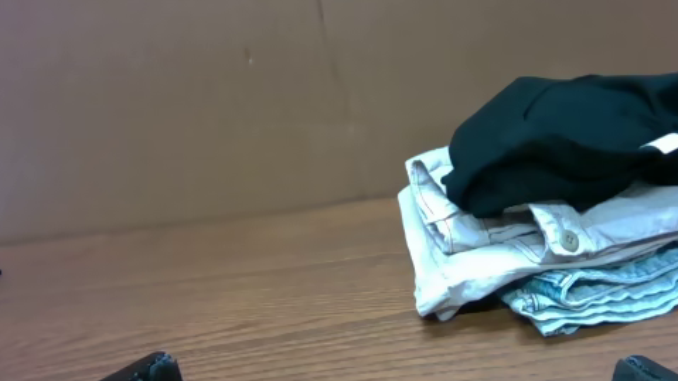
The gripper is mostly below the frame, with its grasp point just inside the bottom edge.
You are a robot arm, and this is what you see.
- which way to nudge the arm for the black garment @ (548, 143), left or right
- From the hand's current position, the black garment @ (548, 143) is to the right.
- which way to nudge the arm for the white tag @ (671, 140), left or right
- From the hand's current position, the white tag @ (671, 140) is to the right.
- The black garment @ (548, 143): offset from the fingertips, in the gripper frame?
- Using the gripper's own axes, the move from the fingertips to the black garment @ (548, 143) is 108 millimetres right, 22 millimetres down and 249 millimetres forward.
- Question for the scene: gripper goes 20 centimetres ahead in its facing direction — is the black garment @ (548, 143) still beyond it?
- Yes.
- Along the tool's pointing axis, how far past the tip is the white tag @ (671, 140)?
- Ignoring sideways offset, the white tag @ (671, 140) is ahead of the fingertips along the gripper's axis by 248 millimetres.
